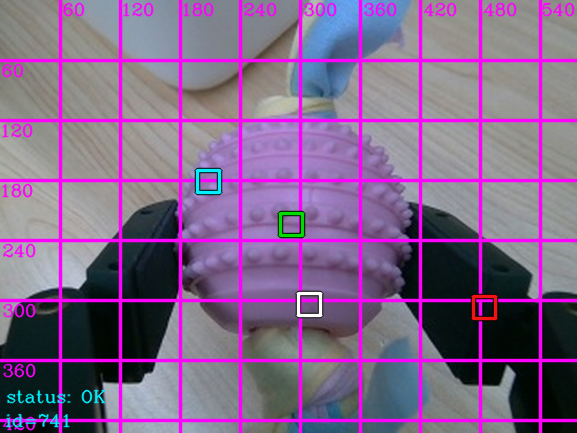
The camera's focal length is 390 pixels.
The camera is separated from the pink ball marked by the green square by 75 mm.
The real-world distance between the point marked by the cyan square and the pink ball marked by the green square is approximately 23 mm.
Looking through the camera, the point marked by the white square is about 75 mm away.
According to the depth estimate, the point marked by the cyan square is 86 mm from the camera.
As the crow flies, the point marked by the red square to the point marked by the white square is 32 mm.
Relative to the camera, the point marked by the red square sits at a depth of 74 mm.
